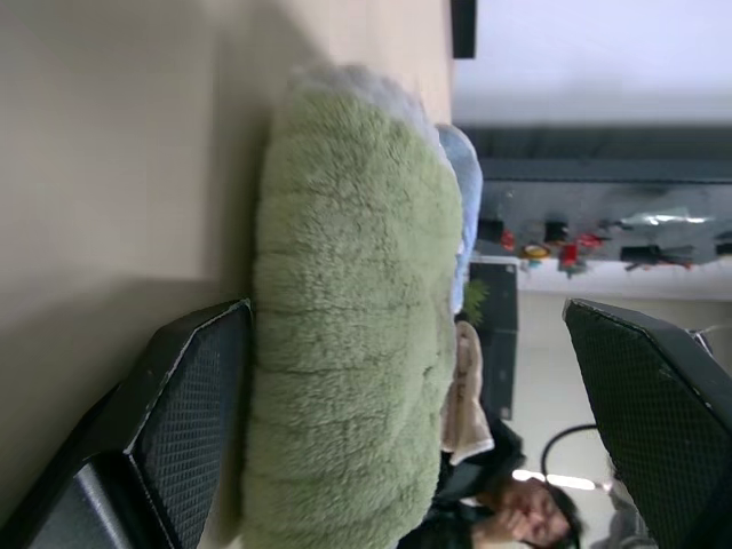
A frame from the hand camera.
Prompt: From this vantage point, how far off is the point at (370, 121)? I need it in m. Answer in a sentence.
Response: The z-distance from the camera to the point at (370, 121) is 0.094 meters.

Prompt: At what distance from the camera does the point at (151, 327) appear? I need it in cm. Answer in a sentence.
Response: The point at (151, 327) lies at roughly 7.6 centimeters from the camera.

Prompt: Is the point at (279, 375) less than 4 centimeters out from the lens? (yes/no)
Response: no

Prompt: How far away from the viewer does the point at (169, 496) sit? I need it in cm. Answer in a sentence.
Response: The range from the camera to the point at (169, 496) is 6.2 centimeters.

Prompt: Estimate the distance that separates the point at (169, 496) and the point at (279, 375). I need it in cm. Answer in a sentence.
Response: The estimated distance from the point at (279, 375) to the point at (169, 496) is 3.3 centimeters.

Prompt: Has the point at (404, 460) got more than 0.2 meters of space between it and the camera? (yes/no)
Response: no

